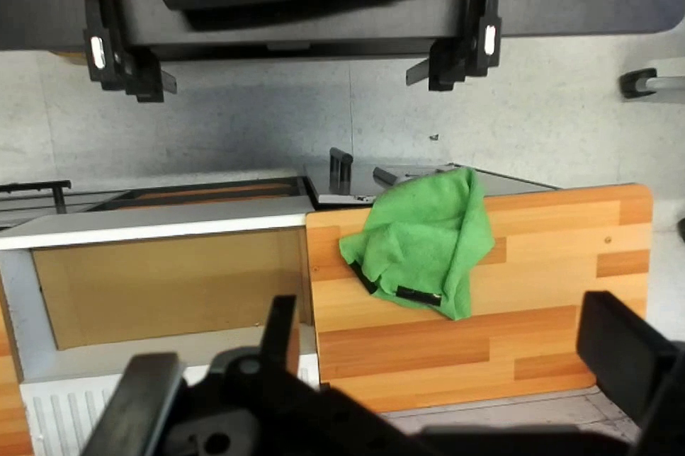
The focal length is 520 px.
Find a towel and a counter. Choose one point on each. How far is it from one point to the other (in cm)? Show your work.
Towel: at (424, 236), depth ≈ 54.0 cm
Counter: at (559, 255), depth ≈ 59.3 cm
Gap in the image plane ≈ 16.2 cm
Depth gap = 59.3 - 54.0 = 5.3 cm
Total distance = √(gap in the image plane² + depth gap²) = √(16.2² + 5.3²) = 17.0 cm
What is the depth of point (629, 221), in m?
0.593
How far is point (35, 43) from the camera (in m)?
0.384
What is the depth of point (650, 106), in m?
1.149
